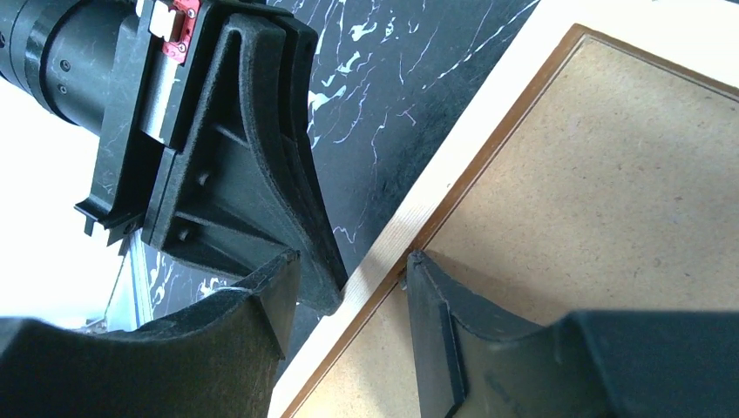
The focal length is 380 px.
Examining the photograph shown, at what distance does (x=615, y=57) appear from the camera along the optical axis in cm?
10.8

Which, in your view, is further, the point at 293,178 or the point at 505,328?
the point at 293,178

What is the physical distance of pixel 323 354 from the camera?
0.599ft

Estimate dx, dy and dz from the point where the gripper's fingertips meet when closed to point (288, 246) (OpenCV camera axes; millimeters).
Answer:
(-26, -3, 8)

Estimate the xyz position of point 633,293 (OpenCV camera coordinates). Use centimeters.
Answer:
(7.1, 2.2, 10.1)

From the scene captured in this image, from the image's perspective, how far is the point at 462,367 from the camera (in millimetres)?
63

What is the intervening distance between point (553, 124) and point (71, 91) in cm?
16.5

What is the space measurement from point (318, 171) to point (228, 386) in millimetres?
167

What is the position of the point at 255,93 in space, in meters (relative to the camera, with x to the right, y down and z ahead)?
(-0.037, -0.038, 0.121)

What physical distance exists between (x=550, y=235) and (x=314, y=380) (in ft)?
0.455

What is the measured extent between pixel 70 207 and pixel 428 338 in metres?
0.597

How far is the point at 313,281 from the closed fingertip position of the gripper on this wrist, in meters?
0.025

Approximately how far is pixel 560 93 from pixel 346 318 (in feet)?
0.405

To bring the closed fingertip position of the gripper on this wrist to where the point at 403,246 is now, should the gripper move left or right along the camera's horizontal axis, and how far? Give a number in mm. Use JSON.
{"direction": "right", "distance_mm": 21}

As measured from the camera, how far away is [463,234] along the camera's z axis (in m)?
0.140

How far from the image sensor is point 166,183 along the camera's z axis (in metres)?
0.136

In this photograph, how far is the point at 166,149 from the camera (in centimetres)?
13.2

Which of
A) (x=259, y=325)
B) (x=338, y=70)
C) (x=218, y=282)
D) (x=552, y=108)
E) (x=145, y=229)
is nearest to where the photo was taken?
(x=259, y=325)

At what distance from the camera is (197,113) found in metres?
0.124

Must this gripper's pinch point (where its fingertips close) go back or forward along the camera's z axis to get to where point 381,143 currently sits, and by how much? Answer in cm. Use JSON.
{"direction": "forward", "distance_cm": 4.2}

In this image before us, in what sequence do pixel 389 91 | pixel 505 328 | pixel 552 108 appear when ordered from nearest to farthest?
1. pixel 505 328
2. pixel 552 108
3. pixel 389 91

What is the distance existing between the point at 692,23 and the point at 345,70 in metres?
0.163

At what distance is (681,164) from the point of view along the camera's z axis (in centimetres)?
9.6

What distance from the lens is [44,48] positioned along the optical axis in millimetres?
128

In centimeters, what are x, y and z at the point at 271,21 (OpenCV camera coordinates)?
(-3.5, -6.8, 13.4)

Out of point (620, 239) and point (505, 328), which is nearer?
point (505, 328)
